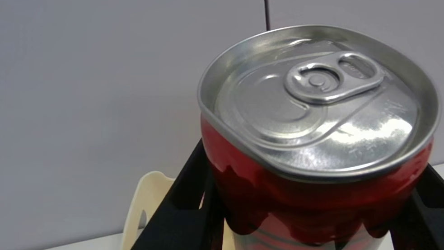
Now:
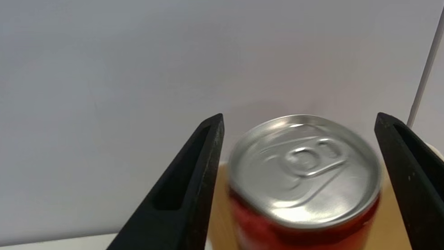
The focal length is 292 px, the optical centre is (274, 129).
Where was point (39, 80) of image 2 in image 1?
[54, 139]
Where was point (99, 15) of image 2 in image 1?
[91, 104]
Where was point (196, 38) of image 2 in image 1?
[143, 111]
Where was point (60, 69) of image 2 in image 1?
[67, 132]
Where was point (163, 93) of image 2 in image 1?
[126, 141]
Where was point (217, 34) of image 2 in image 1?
[154, 108]
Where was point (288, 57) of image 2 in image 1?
[194, 116]
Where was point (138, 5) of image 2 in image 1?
[111, 98]
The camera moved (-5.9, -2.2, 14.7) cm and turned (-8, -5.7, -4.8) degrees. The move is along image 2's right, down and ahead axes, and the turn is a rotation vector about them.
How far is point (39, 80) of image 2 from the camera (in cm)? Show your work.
Same point in image 1: (54, 139)
Lens distortion: small
Corrected for the turn = (54, 139) rotated by (8, 5.7, 4.8) degrees = (96, 83)
Parallax in x = 96 - 39 = 57 px
Pixels from centre = 96 - 274 = -178 px
Depth = (focal length * move right - pixels from centre * move ahead) / parallax = (292 * (-5.9) - (-178) * 14.7) / 57 = (-1722.8 - (-2616.6)) / 57 = 893.8 / 57 = 15.7 cm
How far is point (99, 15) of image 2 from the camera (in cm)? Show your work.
Same point in image 1: (91, 104)
Lens distortion: small
Corrected for the turn = (91, 104) rotated by (8, 5.7, 4.8) degrees = (130, 51)
Parallax in y = 51 - 15 = 36 px
Pixels from centre = 51 - 129 = -78 px
Depth = (focal length * move down - pixels from centre * move ahead) / parallax = (292 * (-2.2) - (-78) * 14.7) / 36 = (-642.4 - (-1146.6)) / 36 = 504.2 / 36 = 14.0 cm
